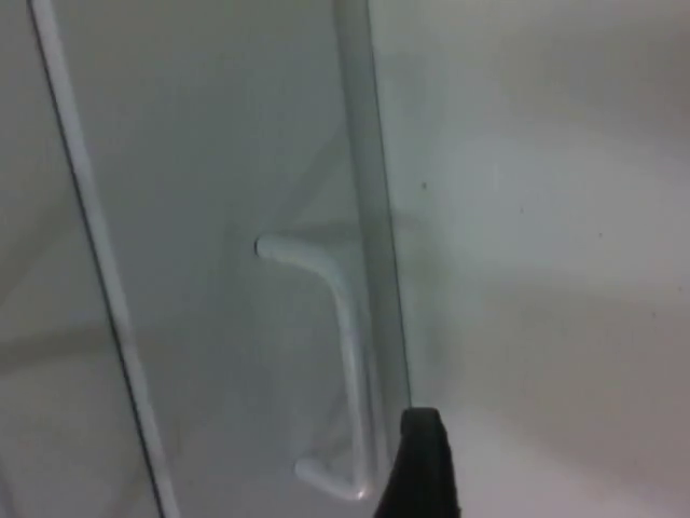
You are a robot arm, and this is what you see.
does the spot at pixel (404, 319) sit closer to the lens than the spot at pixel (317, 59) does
no
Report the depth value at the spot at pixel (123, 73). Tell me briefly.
Around 0.148m.
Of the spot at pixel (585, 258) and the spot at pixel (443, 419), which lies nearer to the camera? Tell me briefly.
The spot at pixel (585, 258).
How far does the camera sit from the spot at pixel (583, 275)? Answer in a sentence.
It's roughly 0.168m from the lens.
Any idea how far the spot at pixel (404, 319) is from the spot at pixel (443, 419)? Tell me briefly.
Around 0.036m, point to point.
